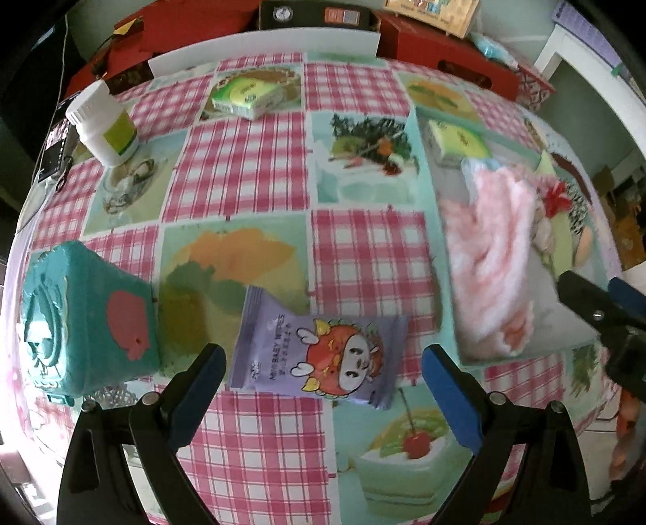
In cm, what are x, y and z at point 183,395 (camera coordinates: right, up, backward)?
(-4.7, -4.0, -6.8)

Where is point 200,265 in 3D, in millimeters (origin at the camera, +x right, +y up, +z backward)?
(-84, 9, -158)

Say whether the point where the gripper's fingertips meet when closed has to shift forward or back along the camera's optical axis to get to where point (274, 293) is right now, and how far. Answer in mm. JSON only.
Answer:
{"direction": "forward", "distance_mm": 25}

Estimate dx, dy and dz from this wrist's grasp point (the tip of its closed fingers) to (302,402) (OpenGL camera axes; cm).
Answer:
(-1.2, -4.2, -0.9)

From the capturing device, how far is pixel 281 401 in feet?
0.454

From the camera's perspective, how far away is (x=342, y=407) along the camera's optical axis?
139 mm

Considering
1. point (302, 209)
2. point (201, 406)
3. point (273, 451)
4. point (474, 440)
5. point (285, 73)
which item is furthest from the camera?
point (285, 73)

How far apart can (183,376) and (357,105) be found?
0.273 meters

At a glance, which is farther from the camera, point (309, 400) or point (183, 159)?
point (183, 159)

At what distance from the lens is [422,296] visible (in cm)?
16.0

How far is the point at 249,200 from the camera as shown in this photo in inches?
6.84

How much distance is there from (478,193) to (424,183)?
0.143 ft

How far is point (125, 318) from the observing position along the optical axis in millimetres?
109

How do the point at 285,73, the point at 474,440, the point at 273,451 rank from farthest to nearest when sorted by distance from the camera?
1. the point at 285,73
2. the point at 273,451
3. the point at 474,440

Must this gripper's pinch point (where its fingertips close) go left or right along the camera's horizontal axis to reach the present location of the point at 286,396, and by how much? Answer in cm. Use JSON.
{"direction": "left", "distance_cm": 2.2}

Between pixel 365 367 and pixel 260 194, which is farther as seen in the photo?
pixel 260 194

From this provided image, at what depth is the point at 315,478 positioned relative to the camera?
121mm

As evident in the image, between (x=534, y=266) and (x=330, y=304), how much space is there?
0.199 metres

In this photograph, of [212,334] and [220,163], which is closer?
[212,334]

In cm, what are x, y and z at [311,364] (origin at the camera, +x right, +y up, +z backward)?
(-0.6, -4.7, -12.9)

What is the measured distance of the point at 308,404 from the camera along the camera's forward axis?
5.47 inches

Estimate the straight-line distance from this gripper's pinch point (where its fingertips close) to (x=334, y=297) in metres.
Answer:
0.035

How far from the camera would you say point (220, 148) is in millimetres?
190

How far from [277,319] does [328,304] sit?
0.038 metres

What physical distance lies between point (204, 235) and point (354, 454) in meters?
0.182

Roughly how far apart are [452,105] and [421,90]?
46 millimetres

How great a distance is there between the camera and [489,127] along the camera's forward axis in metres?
0.230
